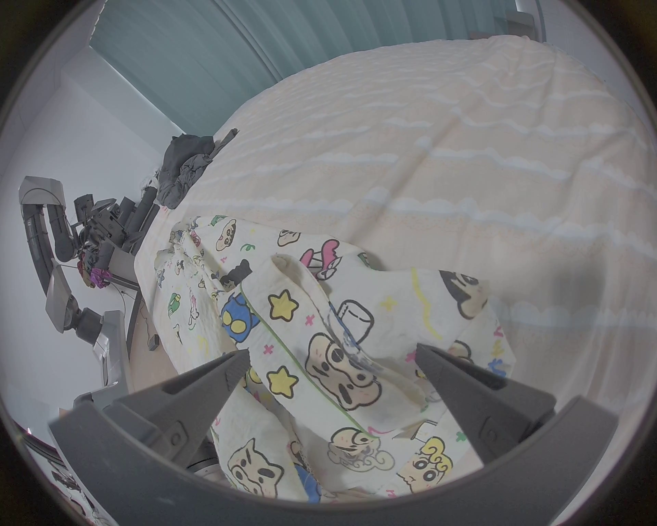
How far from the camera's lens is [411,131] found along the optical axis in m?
0.177

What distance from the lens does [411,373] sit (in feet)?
0.301

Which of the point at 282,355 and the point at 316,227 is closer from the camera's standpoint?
the point at 282,355

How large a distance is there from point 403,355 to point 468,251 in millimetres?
88

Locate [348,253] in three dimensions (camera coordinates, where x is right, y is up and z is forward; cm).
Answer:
(1.6, 0.7, 13.7)

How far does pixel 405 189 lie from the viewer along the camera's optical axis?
15.0 cm

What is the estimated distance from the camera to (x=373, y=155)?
18.9 centimetres

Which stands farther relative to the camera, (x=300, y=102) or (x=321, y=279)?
(x=300, y=102)

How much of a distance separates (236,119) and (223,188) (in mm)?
854

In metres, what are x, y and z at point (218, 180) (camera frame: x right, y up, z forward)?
(-0.290, 0.216, 0.397)

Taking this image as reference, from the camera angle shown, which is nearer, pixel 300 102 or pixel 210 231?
pixel 210 231

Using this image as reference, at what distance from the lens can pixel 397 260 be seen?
0.130m

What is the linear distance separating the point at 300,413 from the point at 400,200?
0.188 meters

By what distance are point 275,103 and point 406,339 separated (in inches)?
33.74

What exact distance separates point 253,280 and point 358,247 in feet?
0.276

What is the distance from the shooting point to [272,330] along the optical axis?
0.118 metres

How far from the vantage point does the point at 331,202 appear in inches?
7.36

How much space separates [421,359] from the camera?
81 mm

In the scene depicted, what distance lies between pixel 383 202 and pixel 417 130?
13.2cm

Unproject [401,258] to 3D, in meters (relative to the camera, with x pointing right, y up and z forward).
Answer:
(0.056, 0.004, 0.130)

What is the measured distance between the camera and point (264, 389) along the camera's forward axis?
13.0cm

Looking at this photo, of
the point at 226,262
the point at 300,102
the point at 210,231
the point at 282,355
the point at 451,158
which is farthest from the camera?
the point at 300,102

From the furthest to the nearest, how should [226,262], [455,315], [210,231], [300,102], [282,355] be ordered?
[300,102], [210,231], [226,262], [282,355], [455,315]
